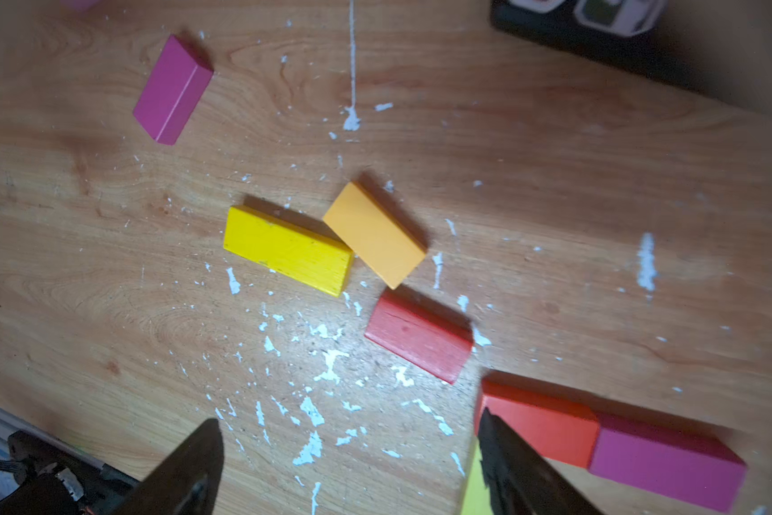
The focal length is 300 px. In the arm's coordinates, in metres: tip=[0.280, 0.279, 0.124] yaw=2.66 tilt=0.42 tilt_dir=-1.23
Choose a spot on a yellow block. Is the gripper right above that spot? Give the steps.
Yellow block: pixel (278, 244)
Spot straight below the gripper: (402, 323)
Offset right in the picture ≈ -0.084 m
Offset up in the picture ≈ 0.042 m
Picture right, in the arm's axes = (cos(yaw), sin(yaw)) = (cos(2.66), sin(2.66)) = (-0.886, 0.463)
Picture up, in the arm's axes = (-sin(yaw), cos(yaw)) = (-0.463, -0.886)
Move = offset right × picture right + offset up × picture up = -0.084 × (-0.886, 0.463) + 0.042 × (-0.463, -0.886) = (0.055, -0.076) m
Target = tip + move = (0.280, 0.279) + (0.055, -0.076) = (0.335, 0.203) m
Distance to move = √(0.055² + (-0.076)²) = 0.094 m
Lined up (within 0.02 m)? 0.094 ≥ 0.02, so no
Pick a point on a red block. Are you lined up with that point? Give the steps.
Red block: pixel (409, 330)
Spot straight below the gripper: (402, 323)
Offset right in the picture ≈ 0.005 m
Offset up in the picture ≈ -0.004 m
Picture right, in the arm's axes = (cos(yaw), sin(yaw)) = (cos(2.66), sin(2.66)) = (-0.886, 0.463)
Picture up, in the arm's axes = (-sin(yaw), cos(yaw)) = (-0.463, -0.886)
Move = offset right × picture right + offset up × picture up = 0.005 × (-0.886, 0.463) + (-0.004) × (-0.463, -0.886) = (-0.003, 0.006) m
Target = tip + move = (0.280, 0.279) + (-0.003, 0.006) = (0.277, 0.285) m
Distance to move = √((-0.003)² + 0.006²) = 0.007 m
Lined up (within 0.02 m)? 0.007 < 0.02, so yes
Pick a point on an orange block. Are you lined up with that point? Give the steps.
Orange block: pixel (555, 423)
Spot straight below the gripper: (402, 323)
Offset right in the picture ≈ 0.086 m
Offset up in the picture ≈ -0.044 m
Picture right, in the arm's axes = (cos(yaw), sin(yaw)) = (cos(2.66), sin(2.66)) = (-0.886, 0.463)
Picture up, in the arm's axes = (-sin(yaw), cos(yaw)) = (-0.463, -0.886)
Move = offset right × picture right + offset up × picture up = 0.086 × (-0.886, 0.463) + (-0.044) × (-0.463, -0.886) = (-0.056, 0.079) m
Target = tip + move = (0.280, 0.279) + (-0.056, 0.079) = (0.224, 0.358) m
Distance to move = √((-0.056)² + 0.079²) = 0.097 m
Lined up (within 0.02 m)? 0.097 ≥ 0.02, so no
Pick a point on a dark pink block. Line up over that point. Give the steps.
Dark pink block: pixel (684, 466)
Spot straight below the gripper: (402, 323)
Offset right in the picture ≈ 0.144 m
Offset up in the picture ≈ -0.053 m
Picture right, in the arm's axes = (cos(yaw), sin(yaw)) = (cos(2.66), sin(2.66)) = (-0.886, 0.463)
Picture up, in the arm's axes = (-sin(yaw), cos(yaw)) = (-0.463, -0.886)
Move = offset right × picture right + offset up × picture up = 0.144 × (-0.886, 0.463) + (-0.053) × (-0.463, -0.886) = (-0.103, 0.114) m
Target = tip + move = (0.280, 0.279) + (-0.103, 0.114) = (0.177, 0.393) m
Distance to move = √((-0.103)² + 0.114²) = 0.154 m
Lined up to begin with (within 0.02 m)? 0.154 ≥ 0.02, so no
